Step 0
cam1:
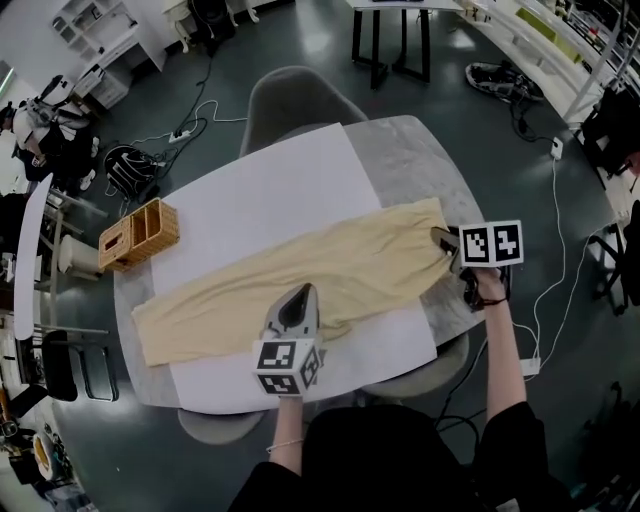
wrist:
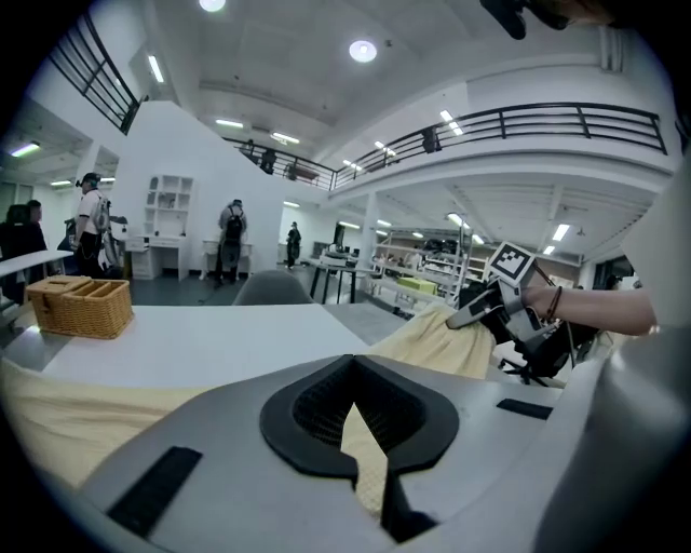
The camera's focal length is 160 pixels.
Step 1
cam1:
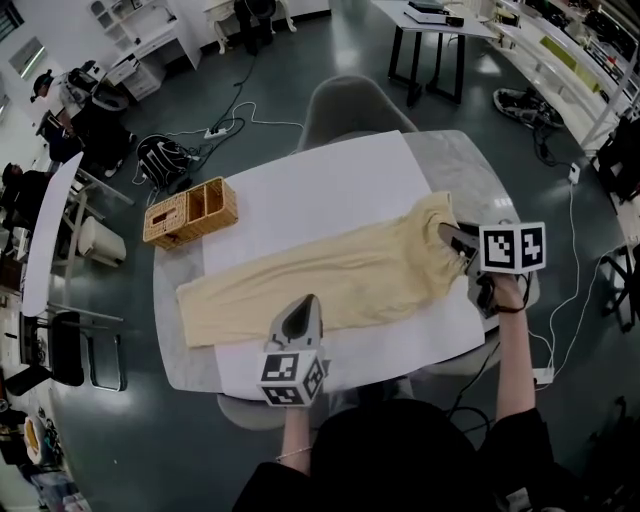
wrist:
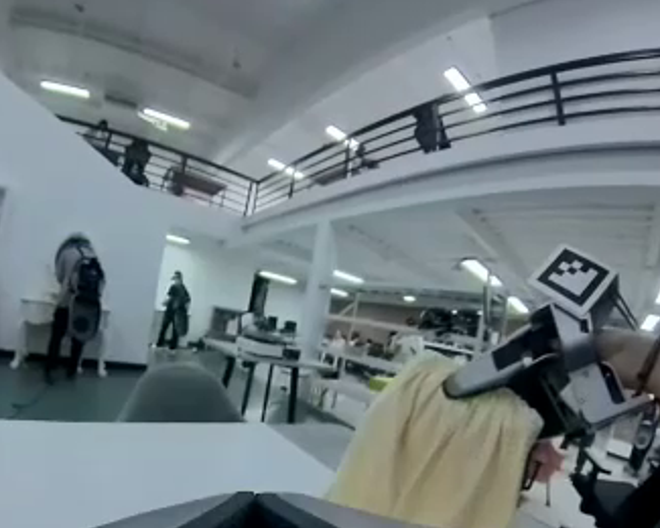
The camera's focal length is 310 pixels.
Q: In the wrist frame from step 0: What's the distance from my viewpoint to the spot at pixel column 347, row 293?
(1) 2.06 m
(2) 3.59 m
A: (2)
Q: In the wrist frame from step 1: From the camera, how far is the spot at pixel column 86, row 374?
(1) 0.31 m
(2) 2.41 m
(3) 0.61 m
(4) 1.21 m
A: (2)
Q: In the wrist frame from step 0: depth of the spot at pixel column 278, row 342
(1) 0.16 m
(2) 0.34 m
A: (2)
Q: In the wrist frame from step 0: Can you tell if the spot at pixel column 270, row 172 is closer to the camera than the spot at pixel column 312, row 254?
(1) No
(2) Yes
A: (2)
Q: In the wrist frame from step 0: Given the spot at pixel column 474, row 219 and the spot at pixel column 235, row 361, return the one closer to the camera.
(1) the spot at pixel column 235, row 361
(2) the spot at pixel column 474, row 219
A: (1)
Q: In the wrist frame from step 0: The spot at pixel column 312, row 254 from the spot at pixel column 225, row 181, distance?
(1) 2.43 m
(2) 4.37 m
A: (2)
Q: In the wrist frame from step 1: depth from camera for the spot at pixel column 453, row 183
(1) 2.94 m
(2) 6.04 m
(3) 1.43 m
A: (1)
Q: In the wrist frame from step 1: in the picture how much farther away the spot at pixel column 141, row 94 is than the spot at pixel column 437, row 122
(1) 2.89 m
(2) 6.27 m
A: (1)
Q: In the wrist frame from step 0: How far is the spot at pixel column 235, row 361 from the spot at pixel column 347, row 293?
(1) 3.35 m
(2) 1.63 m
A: (1)
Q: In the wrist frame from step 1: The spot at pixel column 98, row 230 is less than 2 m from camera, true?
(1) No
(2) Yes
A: (1)
